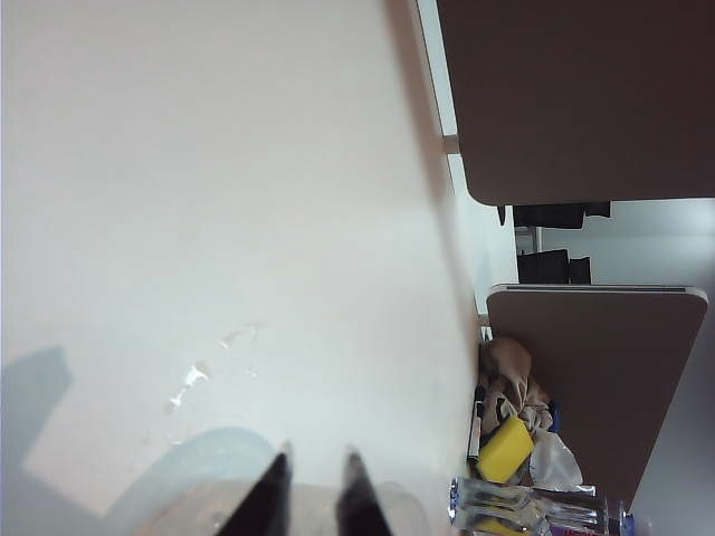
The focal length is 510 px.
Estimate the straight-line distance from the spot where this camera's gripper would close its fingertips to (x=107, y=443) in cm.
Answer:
9.1

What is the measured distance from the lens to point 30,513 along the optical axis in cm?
12.9

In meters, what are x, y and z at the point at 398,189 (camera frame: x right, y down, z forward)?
(0.027, -0.070, 0.440)

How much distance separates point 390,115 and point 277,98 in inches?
7.41

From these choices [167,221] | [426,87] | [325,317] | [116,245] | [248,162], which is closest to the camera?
[116,245]

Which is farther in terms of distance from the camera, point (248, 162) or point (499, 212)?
point (499, 212)

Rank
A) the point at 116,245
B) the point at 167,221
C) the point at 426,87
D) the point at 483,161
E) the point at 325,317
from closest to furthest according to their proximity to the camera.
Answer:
the point at 116,245 < the point at 167,221 < the point at 325,317 < the point at 426,87 < the point at 483,161

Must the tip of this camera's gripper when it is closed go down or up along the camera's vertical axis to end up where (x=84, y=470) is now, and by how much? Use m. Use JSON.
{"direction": "down", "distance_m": 0.019}

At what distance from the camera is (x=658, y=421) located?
1055 millimetres

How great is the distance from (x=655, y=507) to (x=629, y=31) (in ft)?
15.901

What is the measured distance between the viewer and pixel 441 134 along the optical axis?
615mm

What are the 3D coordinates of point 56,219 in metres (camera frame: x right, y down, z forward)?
(-0.084, -0.014, 0.137)

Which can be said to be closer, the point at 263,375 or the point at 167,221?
the point at 167,221

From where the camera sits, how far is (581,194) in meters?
0.629

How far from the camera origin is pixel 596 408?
3.485 ft

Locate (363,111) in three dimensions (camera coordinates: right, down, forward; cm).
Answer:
(-0.2, -11.3, 36.2)

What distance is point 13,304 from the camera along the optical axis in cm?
12.6

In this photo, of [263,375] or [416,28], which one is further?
[416,28]

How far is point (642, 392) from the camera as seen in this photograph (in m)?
0.974

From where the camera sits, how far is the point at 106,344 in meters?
0.153

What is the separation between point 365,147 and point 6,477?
29.3 centimetres

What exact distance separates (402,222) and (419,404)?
0.188m

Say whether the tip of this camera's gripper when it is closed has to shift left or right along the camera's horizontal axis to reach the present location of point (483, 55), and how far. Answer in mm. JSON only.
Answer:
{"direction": "right", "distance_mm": 126}

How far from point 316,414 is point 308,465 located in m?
0.027

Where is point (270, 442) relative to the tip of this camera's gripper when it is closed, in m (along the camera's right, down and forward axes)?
(-0.036, 0.044, 0.146)

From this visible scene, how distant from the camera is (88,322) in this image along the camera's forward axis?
0.147 m

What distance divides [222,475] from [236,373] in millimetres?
40
